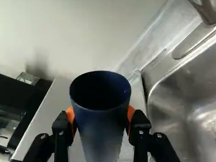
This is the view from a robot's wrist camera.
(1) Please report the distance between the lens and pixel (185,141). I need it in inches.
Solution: 13.1
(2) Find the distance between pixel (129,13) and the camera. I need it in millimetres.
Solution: 370
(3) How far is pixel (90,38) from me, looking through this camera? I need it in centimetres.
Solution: 43.8
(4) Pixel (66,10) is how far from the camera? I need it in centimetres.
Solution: 37.3
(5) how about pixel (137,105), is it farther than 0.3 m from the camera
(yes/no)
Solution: yes
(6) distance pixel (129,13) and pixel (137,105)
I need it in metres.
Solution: 0.317
